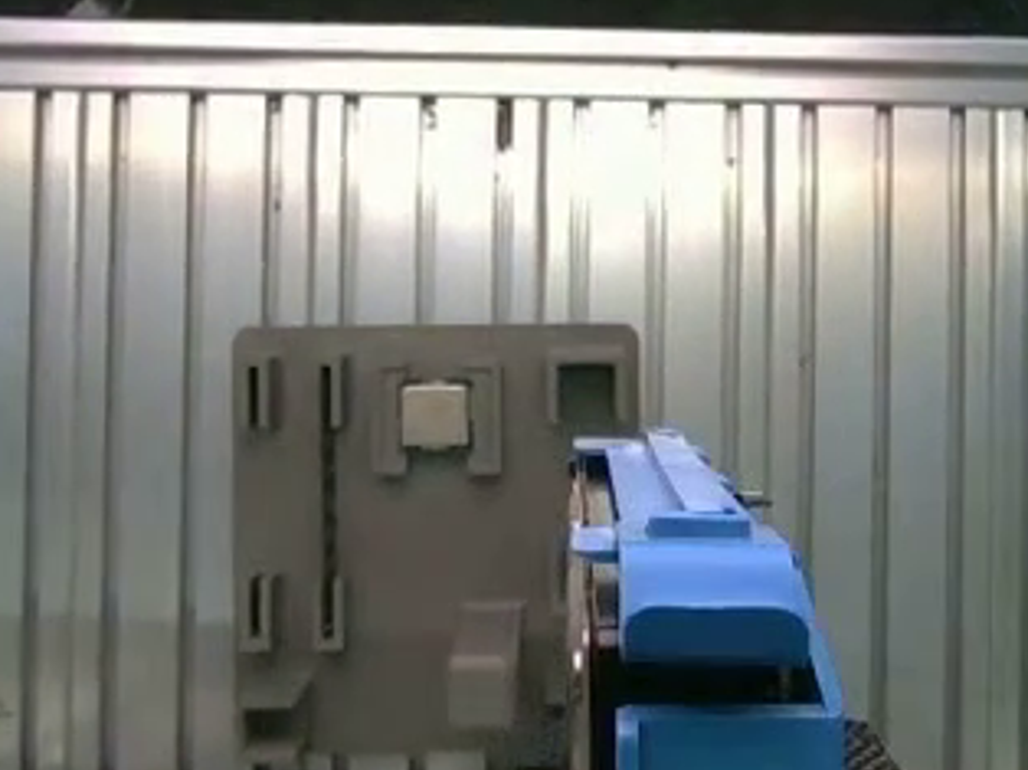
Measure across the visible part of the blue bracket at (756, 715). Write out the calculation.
True size ~ 2.0 cm
Edge pixels: (618, 729), (839, 707)
Size in pixels = sqrt((839 - 618)**2 + (729 - 707)**2) = 222 px
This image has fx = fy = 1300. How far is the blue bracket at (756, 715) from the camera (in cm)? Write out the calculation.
Distance = focal length * true size / size in pixels = 1300 * 2.0 / 222 = 11.7 cm
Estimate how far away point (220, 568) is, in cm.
66.6
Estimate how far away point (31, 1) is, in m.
1.510
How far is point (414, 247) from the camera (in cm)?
67.6
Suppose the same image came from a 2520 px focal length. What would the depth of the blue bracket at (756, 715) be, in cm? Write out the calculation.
Distance = focal length * true size / size in pixels = 2520 * 2.0 / 222 = 22.7 cm
